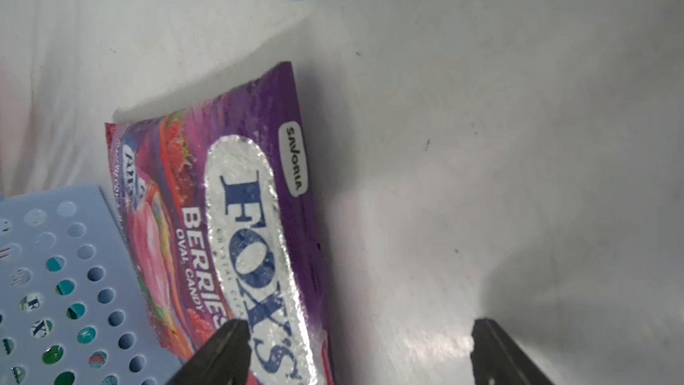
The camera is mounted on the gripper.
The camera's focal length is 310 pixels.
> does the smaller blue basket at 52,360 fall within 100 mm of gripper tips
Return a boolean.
false
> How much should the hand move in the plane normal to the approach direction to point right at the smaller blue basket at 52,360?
left 166 mm and down 79 mm
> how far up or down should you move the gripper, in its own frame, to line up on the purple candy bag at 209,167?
up 31 mm
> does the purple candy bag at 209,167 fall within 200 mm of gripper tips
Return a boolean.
true
